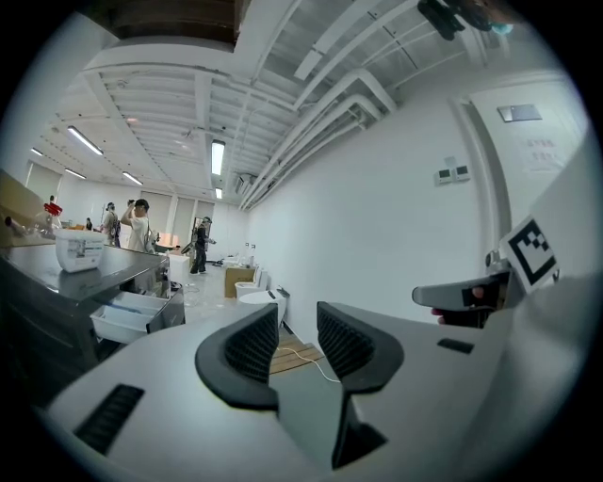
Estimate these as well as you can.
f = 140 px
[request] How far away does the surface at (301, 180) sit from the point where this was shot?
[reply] The surface at (301, 180) sits about 7.2 feet away.
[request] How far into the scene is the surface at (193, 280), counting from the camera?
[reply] Maybe 9.7 feet.
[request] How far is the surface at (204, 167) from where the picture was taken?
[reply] It's roughly 8.8 feet from the lens.
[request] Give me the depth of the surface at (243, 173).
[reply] Looks like 10.5 feet.
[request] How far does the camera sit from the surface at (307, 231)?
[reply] Approximately 5.9 feet.
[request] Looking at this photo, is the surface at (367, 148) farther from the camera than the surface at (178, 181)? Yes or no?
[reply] no
